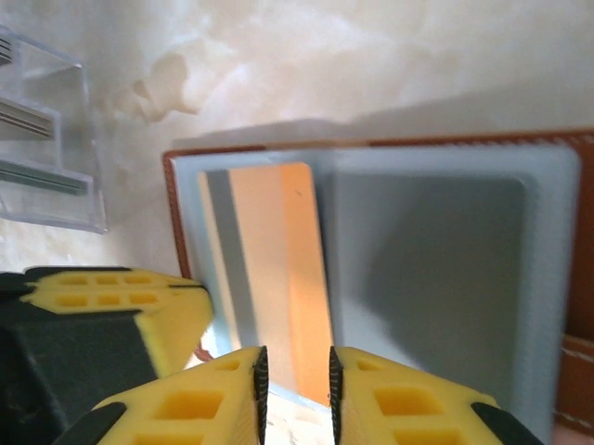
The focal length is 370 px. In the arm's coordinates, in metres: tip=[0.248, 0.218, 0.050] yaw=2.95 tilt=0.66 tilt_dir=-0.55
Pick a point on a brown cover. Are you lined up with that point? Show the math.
Brown cover: pixel (574, 412)
Where the gripper would land if lowered straight down: (359, 313)
Error right in the image ≈ 0.059 m
Error up in the image ≈ -0.012 m
Image right, in the arm's axes = (cos(yaw), sin(yaw)) = (cos(2.95), sin(2.95)) = (-0.982, 0.190)
Image up, in the arm's axes = (-sin(yaw), cos(yaw)) = (-0.190, -0.982)
Move = error right × image right + error up × image up = 0.059 × (-0.982, 0.190) + (-0.012) × (-0.190, -0.982) = (-0.056, 0.023) m
Goal = tip + move = (0.248, 0.218) + (-0.056, 0.023) = (0.192, 0.241) m
Length of the move = √((-0.056)² + 0.023²) = 0.061 m
Lined up (within 0.02 m)? 0.061 ≥ 0.02, so no
